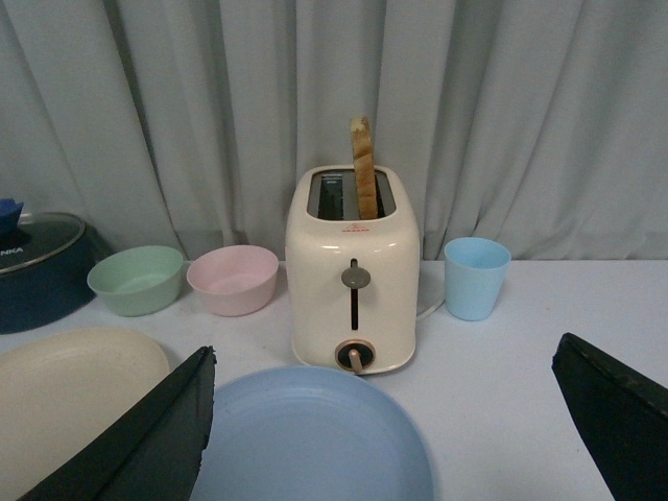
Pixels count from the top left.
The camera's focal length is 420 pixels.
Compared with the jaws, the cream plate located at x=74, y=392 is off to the left.
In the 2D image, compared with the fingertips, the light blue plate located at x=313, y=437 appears lower.
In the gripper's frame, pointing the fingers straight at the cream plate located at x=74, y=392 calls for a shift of 27.4 cm left and 26.3 cm down.
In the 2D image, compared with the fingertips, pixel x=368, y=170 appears higher.
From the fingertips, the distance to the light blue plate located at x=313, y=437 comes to 30.1 cm.
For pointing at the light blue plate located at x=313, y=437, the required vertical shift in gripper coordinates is down.
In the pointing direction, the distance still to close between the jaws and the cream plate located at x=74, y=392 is 21.7 cm.
